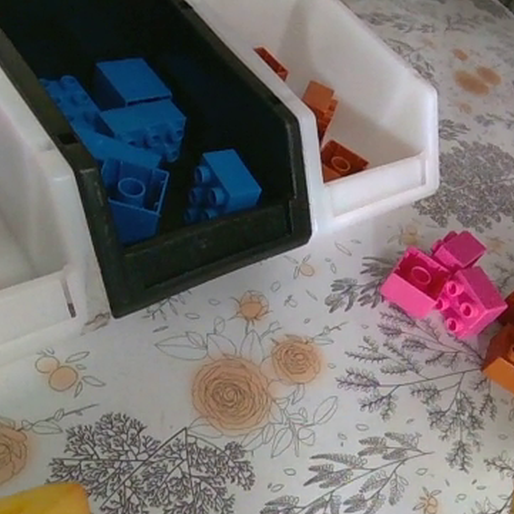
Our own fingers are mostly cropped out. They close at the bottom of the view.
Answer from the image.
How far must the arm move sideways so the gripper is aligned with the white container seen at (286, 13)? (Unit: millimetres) left by 5
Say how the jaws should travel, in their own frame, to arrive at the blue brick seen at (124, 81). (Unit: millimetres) left by 102, up by 47, forward by 285
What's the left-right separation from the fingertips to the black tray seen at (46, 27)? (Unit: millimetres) left by 137
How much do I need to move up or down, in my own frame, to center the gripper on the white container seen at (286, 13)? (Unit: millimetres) up by 86
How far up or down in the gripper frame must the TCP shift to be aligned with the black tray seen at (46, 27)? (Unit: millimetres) up by 76
